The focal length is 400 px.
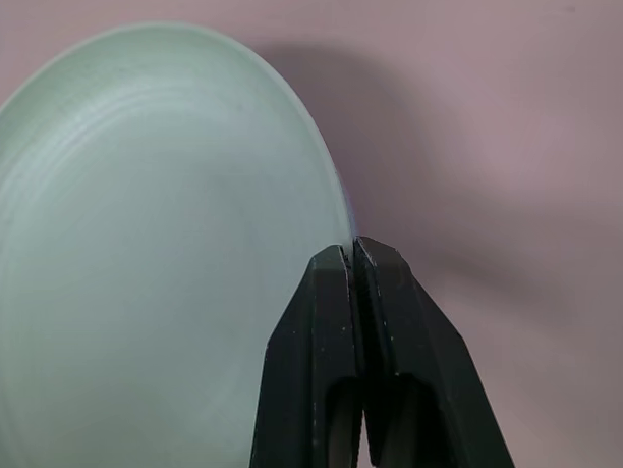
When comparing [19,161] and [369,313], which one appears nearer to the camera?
[369,313]

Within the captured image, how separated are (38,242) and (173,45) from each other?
10.5 centimetres

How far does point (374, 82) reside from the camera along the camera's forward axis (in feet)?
0.54

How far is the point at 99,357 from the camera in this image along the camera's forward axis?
0.15 meters

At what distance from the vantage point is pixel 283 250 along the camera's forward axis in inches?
4.84

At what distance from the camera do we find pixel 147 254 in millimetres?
151

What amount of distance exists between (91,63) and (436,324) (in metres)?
0.16

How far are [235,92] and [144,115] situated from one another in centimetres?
4.9

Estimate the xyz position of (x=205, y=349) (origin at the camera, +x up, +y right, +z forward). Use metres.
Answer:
(-0.038, -0.035, 0.131)

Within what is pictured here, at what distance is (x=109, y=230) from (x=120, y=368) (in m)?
0.05

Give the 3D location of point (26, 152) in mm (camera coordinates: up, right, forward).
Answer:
(36, -127, 175)

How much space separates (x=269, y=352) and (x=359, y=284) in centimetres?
2.6

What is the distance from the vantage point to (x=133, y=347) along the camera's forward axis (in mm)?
145

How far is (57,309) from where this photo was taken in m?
0.17

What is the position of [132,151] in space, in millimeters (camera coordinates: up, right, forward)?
(34, -74, 164)

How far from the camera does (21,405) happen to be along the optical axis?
0.17 metres

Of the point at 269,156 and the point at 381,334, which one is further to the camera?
the point at 269,156

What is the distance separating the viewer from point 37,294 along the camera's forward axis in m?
0.17

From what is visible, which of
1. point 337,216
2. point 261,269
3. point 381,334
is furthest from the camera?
point 261,269

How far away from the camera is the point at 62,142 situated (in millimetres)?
174

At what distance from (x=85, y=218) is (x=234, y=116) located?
0.08 m

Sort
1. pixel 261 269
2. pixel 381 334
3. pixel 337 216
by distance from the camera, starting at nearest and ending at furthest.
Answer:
pixel 381 334, pixel 337 216, pixel 261 269
